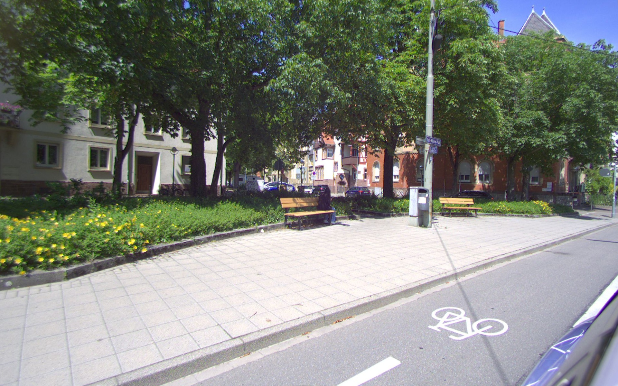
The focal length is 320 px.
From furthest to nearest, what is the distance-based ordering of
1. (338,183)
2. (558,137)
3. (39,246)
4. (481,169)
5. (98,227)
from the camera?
(338,183) > (481,169) > (558,137) > (98,227) > (39,246)

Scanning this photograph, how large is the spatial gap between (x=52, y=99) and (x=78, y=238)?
15483mm

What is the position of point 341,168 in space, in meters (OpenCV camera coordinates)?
(6.55, -3.73, 57.85)

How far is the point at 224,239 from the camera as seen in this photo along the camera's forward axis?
6.80 m

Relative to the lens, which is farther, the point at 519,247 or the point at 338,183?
the point at 338,183

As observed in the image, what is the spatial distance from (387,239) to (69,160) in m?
22.9

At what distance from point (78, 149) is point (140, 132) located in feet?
14.5

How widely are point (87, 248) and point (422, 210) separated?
968 centimetres

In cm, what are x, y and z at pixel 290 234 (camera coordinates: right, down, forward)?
(-36, 107, 795)

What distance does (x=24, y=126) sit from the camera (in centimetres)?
1970

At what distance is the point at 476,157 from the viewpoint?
35.4 meters

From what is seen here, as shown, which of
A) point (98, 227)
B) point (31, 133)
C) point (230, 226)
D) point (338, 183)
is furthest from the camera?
point (338, 183)

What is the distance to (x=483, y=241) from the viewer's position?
8.40 metres

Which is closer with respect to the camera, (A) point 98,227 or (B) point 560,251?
(A) point 98,227

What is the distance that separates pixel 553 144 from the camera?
17730 millimetres

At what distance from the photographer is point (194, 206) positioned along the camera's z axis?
8.50 meters

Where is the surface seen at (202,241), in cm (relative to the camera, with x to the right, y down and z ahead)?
(-207, 103, 650)

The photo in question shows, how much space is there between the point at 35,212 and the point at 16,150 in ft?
59.0

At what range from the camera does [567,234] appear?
10.6 meters

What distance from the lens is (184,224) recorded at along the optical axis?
652 centimetres

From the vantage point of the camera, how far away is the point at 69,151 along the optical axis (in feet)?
71.2

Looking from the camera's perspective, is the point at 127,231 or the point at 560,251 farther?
the point at 560,251

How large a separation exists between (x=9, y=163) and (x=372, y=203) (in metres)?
21.5
